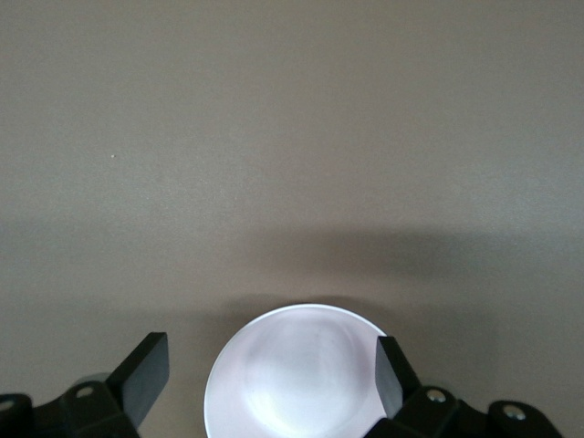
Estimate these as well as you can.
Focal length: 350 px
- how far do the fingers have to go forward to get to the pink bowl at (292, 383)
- 0.069 metres.
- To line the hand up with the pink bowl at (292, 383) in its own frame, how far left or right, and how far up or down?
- Right 0.009 metres; down 0.053 metres.
